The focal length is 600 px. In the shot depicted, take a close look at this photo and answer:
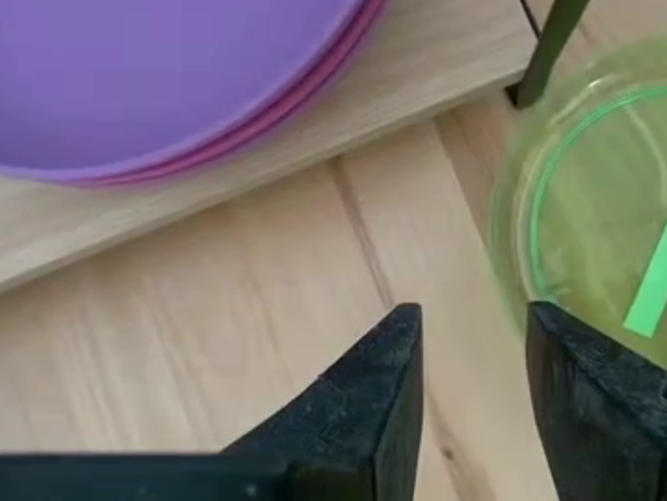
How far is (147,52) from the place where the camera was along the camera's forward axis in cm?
20.9

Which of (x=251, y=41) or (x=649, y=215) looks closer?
(x=251, y=41)

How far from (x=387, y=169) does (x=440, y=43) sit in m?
0.060

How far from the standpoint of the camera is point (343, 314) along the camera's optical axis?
0.244m

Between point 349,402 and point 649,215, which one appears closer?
point 349,402

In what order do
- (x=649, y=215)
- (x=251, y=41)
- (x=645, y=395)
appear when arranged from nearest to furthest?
(x=645, y=395) < (x=251, y=41) < (x=649, y=215)

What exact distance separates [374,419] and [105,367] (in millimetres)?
226

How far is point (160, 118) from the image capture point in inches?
7.89

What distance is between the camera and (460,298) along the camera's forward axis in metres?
0.234

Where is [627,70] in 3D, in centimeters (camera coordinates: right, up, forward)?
(11.8, 7.2, 22.2)

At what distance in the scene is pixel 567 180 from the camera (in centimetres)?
22.6

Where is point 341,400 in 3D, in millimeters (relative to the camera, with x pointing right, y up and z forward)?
(1, -17, 69)

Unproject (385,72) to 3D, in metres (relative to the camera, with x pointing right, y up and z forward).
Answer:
(0.018, 0.061, 0.202)

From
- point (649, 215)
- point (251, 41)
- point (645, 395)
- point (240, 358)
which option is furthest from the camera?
point (240, 358)

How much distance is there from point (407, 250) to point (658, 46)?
0.131m

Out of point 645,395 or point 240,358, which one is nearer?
point 645,395

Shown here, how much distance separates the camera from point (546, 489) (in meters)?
0.226

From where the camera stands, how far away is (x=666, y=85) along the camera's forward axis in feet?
0.718

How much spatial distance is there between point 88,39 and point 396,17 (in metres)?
0.107

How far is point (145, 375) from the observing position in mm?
262

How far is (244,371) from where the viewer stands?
0.253 m

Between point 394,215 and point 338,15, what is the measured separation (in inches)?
4.05

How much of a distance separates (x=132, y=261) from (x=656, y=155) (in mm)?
220
